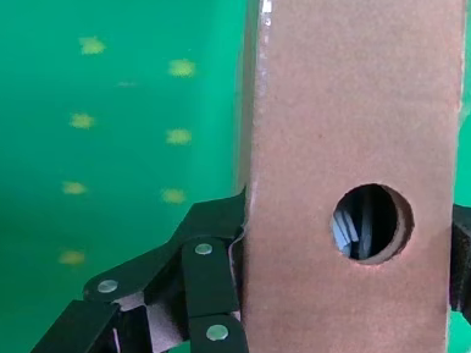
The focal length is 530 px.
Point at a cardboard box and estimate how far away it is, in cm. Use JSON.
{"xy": [354, 47], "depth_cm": 12.5}
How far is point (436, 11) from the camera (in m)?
0.13
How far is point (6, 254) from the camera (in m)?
0.40
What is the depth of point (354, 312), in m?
0.13
